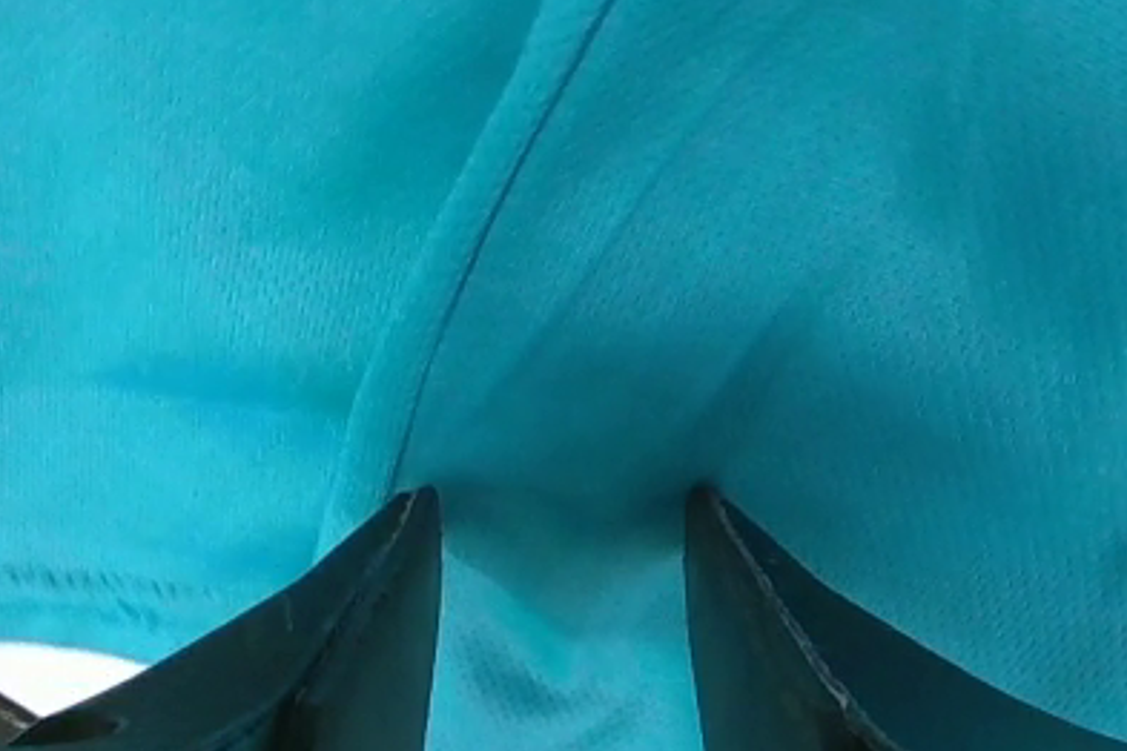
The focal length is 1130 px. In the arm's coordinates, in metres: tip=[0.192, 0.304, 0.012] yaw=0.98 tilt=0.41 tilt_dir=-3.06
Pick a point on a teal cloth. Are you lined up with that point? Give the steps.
Teal cloth: at (887, 104)
Where the gripper would land: (560, 514)
Offset right in the image ≈ 0.034 m
Offset up in the image ≈ 0.058 m
Image right, in the arm's axes = (cos(yaw), sin(yaw)) = (cos(0.98), sin(0.98)) = (0.557, 0.830)
Image up, in the arm's axes = (-sin(yaw), cos(yaw)) = (-0.830, 0.557)
Move = offset right × image right + offset up × image up = 0.034 × (0.557, 0.830) + 0.058 × (-0.830, 0.557) = (-0.029, 0.061) m
New position = tip + move = (0.192, 0.304) + (-0.029, 0.061) = (0.163, 0.365) m
Length of the move = √((-0.029)² + 0.061²) = 0.068 m
Lined up (within 0.02 m)? 0.068 ≥ 0.02, so no
